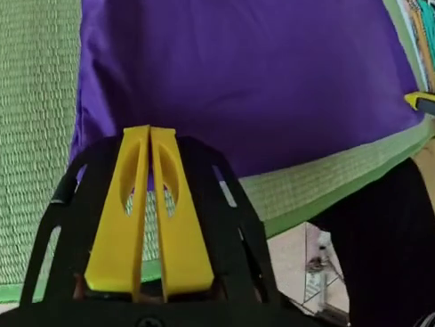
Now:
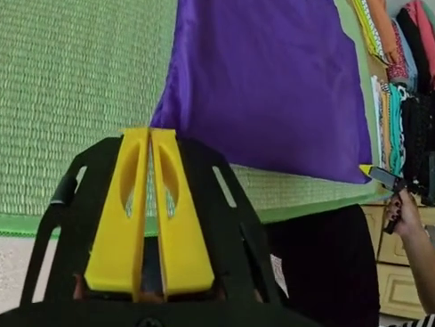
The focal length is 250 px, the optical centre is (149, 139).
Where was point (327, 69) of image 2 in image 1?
out of view
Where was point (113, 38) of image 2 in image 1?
out of view
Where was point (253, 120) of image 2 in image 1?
[226, 104]
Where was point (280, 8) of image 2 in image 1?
out of view
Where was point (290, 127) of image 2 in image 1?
[293, 94]
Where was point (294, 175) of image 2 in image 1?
[311, 156]
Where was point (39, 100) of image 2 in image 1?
out of view
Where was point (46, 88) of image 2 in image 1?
out of view
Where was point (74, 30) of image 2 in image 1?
out of view
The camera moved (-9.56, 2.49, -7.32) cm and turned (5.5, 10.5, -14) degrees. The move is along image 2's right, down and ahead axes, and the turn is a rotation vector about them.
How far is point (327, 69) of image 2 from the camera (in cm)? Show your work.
In image 1: out of view, so can't triangulate
Depth ~ 41.2 cm
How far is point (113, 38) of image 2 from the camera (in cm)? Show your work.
In image 1: out of view, so can't triangulate
Depth ~ 22.2 cm
